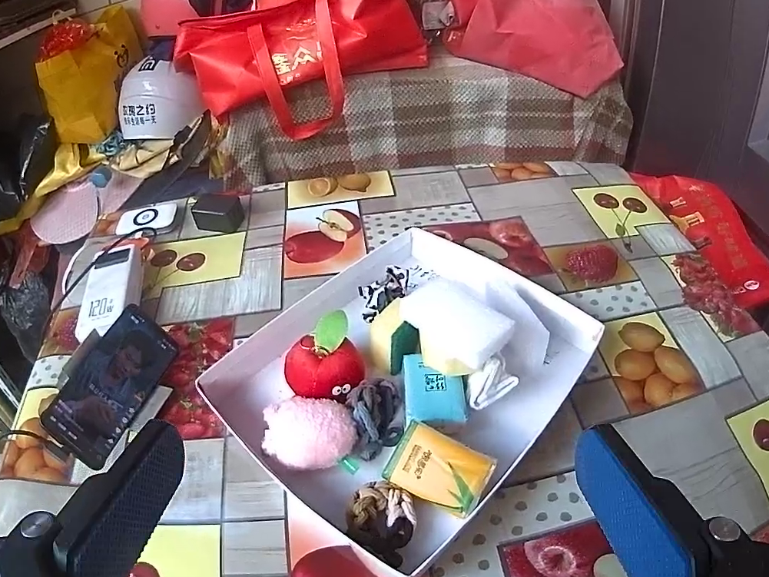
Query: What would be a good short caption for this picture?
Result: Box of small items on a fruit-patterned tablecloth
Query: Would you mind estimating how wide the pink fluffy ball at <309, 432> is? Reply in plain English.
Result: Just about 7.5 cm.
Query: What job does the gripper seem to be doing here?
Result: Sorting or picking small items in a box
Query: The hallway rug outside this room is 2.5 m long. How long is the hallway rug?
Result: 2.5 m
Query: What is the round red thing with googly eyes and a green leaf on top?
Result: A plush apple toy
